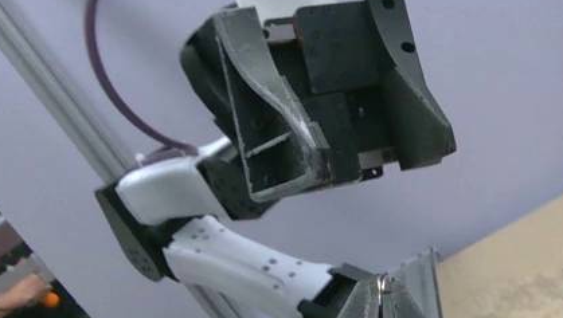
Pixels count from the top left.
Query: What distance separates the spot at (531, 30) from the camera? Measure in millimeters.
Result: Around 695 millimeters.
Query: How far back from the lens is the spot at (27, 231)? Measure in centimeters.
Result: That's 112.8 centimeters.
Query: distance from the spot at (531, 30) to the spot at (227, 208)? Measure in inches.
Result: About 18.1 inches, straight-line.
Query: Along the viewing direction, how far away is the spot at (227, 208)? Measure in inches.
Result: The camera is 19.2 inches from the spot at (227, 208).
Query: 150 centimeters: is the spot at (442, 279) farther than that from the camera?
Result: No.
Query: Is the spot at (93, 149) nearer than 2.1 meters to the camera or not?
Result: Yes.
